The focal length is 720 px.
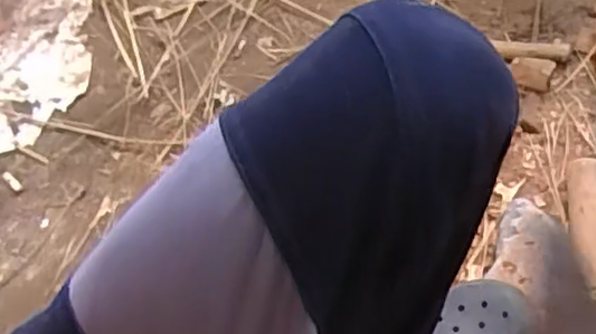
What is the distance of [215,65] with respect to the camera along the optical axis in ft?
3.652

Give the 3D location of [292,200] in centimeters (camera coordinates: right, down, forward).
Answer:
(-0.1, 1.6, 36.8)

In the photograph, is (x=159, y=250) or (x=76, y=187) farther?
(x=76, y=187)

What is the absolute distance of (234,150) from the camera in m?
0.374

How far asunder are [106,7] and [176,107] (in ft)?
0.696

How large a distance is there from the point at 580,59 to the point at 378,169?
2.471ft

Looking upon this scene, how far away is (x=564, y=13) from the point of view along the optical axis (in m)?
1.044

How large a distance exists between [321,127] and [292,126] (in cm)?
1.6

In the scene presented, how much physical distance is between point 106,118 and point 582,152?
0.662 m

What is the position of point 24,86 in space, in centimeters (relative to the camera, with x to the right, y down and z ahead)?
(-37.7, -11.8, 113.9)

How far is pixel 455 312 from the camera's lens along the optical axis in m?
0.727

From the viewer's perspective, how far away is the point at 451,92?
0.337m

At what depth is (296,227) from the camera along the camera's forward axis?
0.376 meters

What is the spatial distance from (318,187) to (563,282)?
0.165m

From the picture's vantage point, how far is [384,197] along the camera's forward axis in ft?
1.161

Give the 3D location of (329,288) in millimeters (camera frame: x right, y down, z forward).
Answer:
(18, 63, 386)

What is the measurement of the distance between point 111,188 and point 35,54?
25.1cm

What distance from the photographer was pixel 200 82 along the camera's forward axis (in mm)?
1101

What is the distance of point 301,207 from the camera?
1.211 feet
